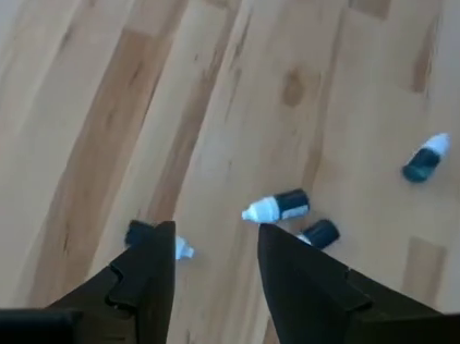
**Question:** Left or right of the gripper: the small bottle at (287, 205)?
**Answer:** Right.

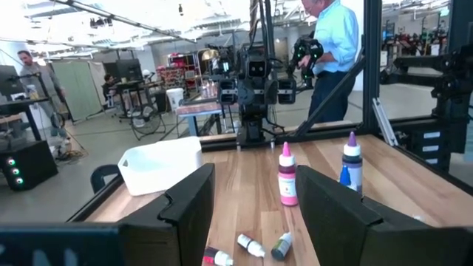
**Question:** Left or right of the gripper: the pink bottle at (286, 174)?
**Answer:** Right.

